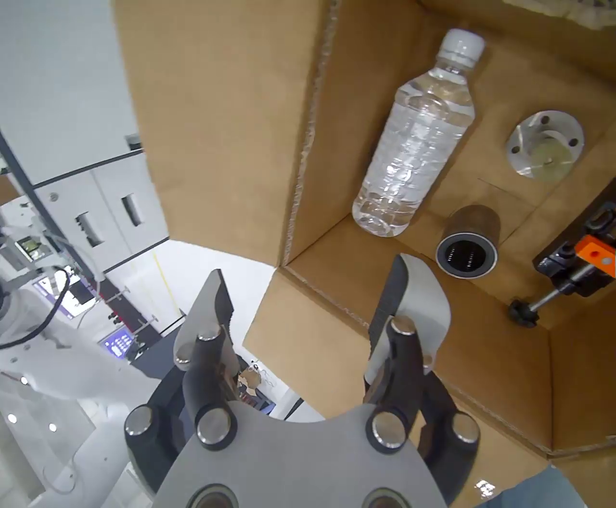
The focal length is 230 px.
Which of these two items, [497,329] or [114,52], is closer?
[497,329]

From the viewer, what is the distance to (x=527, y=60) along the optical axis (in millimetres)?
161

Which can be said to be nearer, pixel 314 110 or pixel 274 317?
pixel 314 110

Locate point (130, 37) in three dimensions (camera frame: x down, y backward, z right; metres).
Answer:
(-0.143, -0.132, -0.109)

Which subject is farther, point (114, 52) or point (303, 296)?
point (114, 52)

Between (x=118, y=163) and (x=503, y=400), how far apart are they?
839 mm

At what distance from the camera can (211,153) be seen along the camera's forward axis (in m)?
0.181

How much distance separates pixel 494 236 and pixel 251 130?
0.739 ft

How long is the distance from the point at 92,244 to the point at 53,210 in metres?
0.156

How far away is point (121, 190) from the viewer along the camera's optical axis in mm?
632

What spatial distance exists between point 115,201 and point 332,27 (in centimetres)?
74.8

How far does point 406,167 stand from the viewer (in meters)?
0.212

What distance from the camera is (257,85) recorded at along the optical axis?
0.140m

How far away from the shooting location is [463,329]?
23.1 centimetres

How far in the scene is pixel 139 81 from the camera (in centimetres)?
15.0

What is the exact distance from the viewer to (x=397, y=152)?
209mm

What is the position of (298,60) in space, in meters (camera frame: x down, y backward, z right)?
(-0.115, -0.126, -0.002)
